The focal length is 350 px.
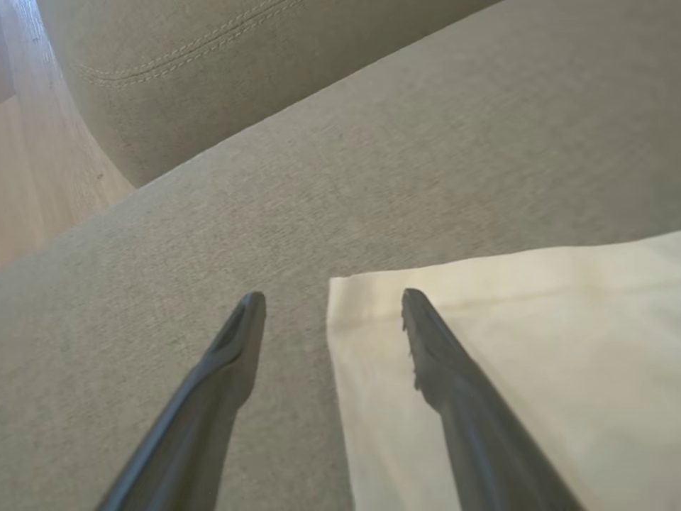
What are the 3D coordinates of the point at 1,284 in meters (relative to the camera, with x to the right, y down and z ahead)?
(-0.182, 0.016, 0.175)

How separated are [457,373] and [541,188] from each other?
0.306 ft

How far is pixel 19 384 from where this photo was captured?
14.1cm

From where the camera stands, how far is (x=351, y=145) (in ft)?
0.526

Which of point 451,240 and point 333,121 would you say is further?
point 333,121

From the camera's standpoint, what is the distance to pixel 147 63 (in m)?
0.246

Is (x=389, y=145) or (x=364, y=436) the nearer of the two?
(x=364, y=436)

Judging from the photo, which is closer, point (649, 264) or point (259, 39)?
point (649, 264)

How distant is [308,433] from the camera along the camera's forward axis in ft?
0.373

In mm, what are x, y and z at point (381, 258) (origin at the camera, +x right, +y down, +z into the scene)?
(16, 1, 132)

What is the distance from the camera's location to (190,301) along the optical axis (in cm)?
14.0

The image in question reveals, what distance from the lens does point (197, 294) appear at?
5.54 inches

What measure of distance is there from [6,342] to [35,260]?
4.7cm

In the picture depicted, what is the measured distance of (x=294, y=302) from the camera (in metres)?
0.132

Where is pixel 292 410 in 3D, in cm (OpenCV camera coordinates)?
(-1.7, 5.4, 11.7)

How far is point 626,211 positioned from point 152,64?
0.962 feet

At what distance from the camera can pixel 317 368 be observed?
0.121 metres

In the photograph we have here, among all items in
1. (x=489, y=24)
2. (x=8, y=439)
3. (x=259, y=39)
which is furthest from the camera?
(x=259, y=39)

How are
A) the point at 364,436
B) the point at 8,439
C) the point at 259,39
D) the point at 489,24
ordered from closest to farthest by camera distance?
the point at 364,436 → the point at 8,439 → the point at 489,24 → the point at 259,39

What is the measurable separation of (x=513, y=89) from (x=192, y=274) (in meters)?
0.161

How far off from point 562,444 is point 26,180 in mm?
916

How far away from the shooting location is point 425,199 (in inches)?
5.47

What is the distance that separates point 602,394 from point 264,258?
4.92 inches
